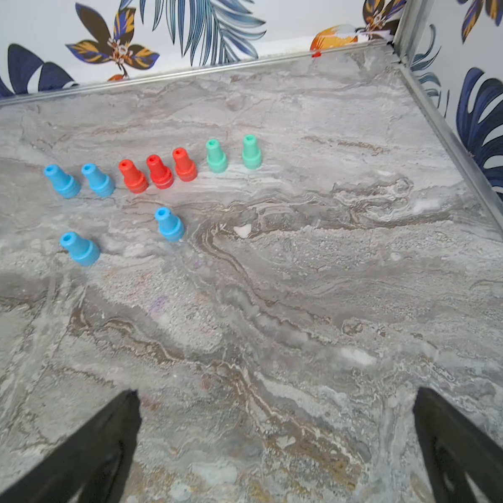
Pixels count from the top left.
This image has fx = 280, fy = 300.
Moving straight along its axis, the tool tip reaches the level of the red cap at pixel (162, 177) after 29.6cm.
The lateral move that lines the hand up with the red cap at pixel (162, 177) is 15.4cm left.
